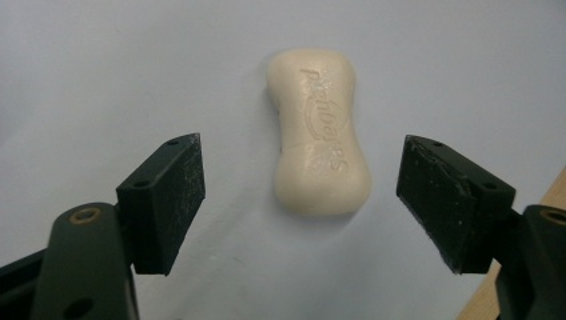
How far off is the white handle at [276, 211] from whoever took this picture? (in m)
Not in this picture.
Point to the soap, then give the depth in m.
[319, 134], 0.145 m
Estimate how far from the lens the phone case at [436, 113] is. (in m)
Phone case not found.
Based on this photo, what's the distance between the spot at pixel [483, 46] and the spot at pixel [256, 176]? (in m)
0.192 m.
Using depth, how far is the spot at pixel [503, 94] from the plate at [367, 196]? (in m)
Not in frame.
